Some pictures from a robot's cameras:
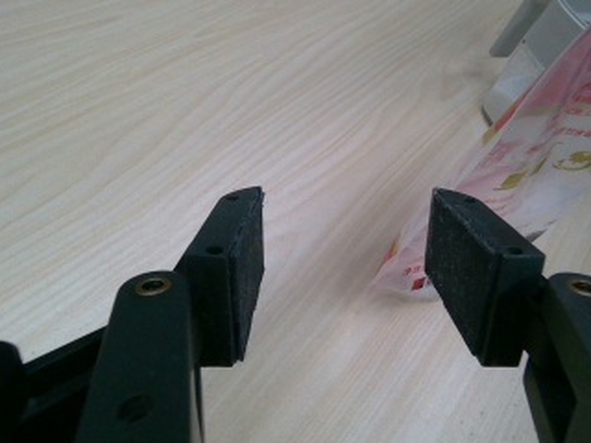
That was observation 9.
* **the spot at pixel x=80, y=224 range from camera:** 23.7 centimeters
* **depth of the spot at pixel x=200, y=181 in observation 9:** 26.4 centimeters
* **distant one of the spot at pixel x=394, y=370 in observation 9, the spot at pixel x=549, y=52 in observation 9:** the spot at pixel x=549, y=52 in observation 9
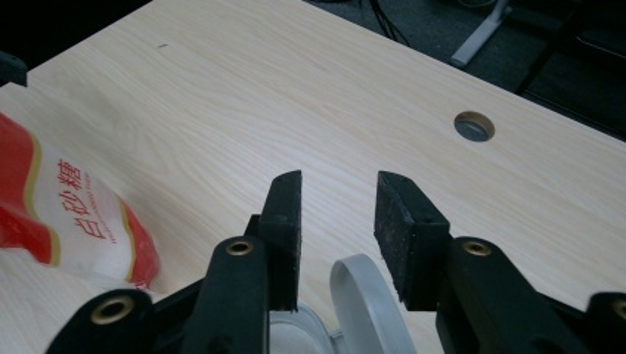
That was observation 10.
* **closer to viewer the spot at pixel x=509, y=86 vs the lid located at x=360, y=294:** the lid located at x=360, y=294
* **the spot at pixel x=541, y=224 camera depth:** 33.0 centimeters
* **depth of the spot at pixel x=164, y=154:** 38.2 centimeters
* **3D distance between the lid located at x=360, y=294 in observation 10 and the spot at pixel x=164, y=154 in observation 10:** 32.8 centimeters
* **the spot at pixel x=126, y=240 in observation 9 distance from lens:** 23.5 centimeters
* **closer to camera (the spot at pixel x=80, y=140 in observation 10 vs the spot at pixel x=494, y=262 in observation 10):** the spot at pixel x=494, y=262 in observation 10
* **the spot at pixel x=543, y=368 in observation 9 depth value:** 7.2 centimeters
